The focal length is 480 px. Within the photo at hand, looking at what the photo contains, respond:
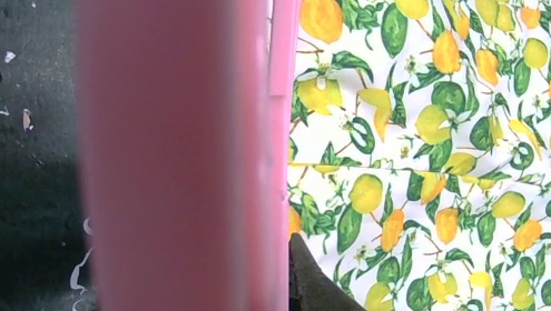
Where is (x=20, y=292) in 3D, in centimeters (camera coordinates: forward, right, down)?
(19.0, -10.2, 5.5)

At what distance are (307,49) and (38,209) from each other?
132 mm

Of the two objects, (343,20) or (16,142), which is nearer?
(16,142)

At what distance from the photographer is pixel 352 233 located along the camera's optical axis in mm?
236

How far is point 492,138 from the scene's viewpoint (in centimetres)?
28.6

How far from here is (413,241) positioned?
26.2 centimetres

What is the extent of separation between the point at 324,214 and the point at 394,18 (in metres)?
0.105

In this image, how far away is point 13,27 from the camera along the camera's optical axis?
7.37 inches

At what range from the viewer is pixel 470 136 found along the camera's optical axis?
276 mm

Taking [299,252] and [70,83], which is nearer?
[299,252]

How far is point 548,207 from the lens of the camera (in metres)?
0.319

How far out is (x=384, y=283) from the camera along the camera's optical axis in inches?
9.99

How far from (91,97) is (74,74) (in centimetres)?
17.3

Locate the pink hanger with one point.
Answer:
[171,134]

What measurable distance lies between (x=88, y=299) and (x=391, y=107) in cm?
16.8

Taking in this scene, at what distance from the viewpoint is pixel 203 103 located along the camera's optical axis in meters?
0.040

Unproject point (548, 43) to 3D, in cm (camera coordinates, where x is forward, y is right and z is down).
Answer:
(31.7, 17.9, -7.3)

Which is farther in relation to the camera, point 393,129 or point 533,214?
point 533,214
